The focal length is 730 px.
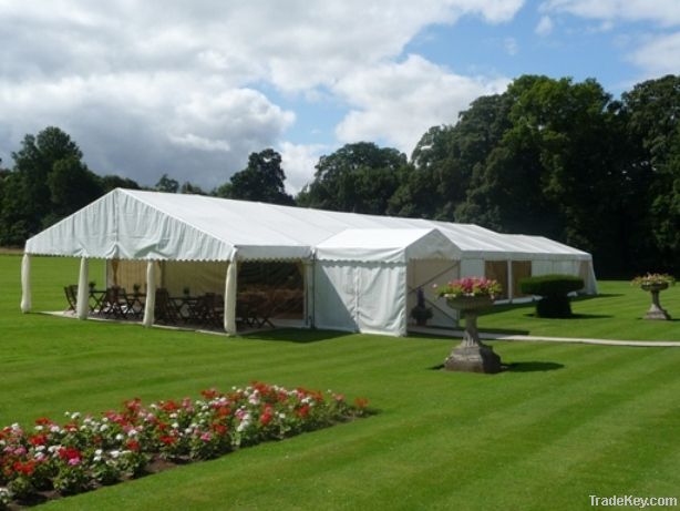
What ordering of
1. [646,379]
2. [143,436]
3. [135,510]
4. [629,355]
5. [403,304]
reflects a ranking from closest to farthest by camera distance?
[135,510] → [143,436] → [646,379] → [629,355] → [403,304]

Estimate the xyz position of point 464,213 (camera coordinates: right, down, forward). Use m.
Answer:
(8.54, -2.89, 49.81)

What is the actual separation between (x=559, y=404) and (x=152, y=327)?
37.8 ft

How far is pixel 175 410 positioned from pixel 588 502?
13.0ft

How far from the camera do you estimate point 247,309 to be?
1777cm

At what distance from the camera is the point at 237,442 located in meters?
6.97

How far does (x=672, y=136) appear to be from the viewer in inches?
1852

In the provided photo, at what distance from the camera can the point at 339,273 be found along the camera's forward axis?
17875 mm

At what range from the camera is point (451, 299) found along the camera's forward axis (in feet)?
38.5

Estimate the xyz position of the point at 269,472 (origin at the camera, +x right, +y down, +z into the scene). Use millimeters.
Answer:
(-575, 1774, 5938)

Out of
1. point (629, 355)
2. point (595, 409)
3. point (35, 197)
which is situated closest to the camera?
point (595, 409)

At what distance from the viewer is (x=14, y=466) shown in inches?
219

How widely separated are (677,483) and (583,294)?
94.3 ft

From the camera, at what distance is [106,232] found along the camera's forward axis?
19.1 metres

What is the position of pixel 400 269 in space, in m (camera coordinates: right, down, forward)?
(1.38, 0.33, 16.62)

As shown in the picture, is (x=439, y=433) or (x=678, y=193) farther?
(x=678, y=193)

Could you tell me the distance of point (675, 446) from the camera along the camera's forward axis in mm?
6691

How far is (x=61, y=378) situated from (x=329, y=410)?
4588mm

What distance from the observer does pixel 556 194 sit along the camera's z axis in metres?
49.6

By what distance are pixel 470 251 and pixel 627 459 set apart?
1838 cm

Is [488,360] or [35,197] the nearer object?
[488,360]

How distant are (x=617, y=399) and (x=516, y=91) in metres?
46.8
